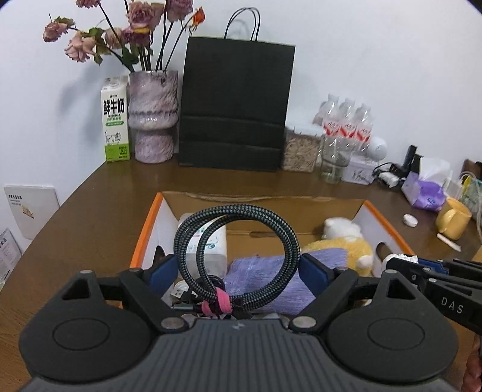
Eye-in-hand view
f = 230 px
greater camera distance (the purple cloth at (265,271), the black paper bag at (236,102)) ... the black paper bag
greater camera distance (the open orange-edged cardboard box at (145,229), the spot at pixel (408,161)) ... the spot at pixel (408,161)
greater camera distance (the spot at pixel (355,204), the spot at pixel (275,190)) ... the spot at pixel (275,190)
greater camera distance (the spot at pixel (220,112), the spot at pixel (63,273)) ... the spot at pixel (220,112)
greater camera distance (the milk carton at (115,121), the spot at pixel (272,345)) ... the milk carton at (115,121)
the spot at pixel (195,369) z distance from camera ... 4.1 centimeters
the purple cloth at (265,271)–the black paper bag at (236,102) distance ... 39.6 centimeters
range the open orange-edged cardboard box at (145,229) to the milk carton at (115,121) ... 42.5 centimeters
